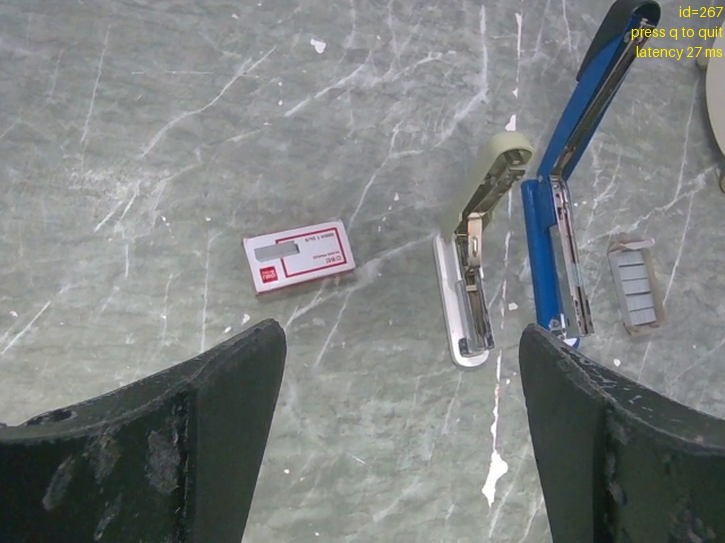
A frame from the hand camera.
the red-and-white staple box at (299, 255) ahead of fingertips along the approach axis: 13.6 centimeters
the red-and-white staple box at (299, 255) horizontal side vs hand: Left
